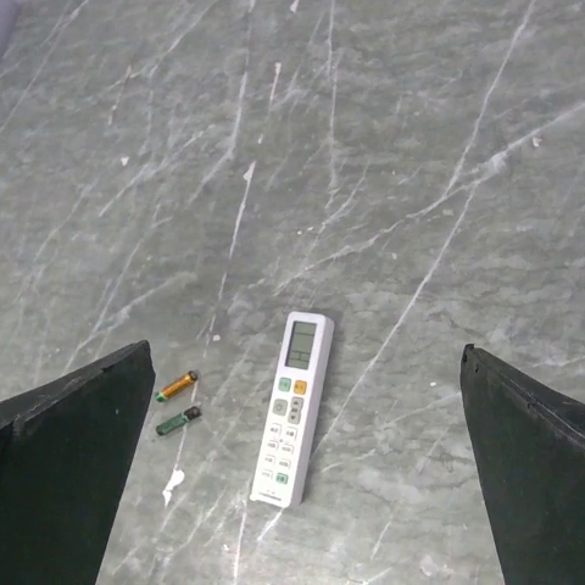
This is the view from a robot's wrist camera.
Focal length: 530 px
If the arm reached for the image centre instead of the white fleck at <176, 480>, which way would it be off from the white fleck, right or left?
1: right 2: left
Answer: 1
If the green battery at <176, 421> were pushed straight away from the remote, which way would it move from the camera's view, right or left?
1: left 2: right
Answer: 1
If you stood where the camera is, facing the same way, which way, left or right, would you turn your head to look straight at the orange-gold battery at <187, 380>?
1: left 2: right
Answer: 1
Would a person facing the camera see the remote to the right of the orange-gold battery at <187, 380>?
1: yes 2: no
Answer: 2
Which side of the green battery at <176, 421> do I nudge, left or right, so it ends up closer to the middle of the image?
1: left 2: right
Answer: 1
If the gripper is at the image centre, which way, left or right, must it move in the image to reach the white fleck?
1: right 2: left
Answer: 2
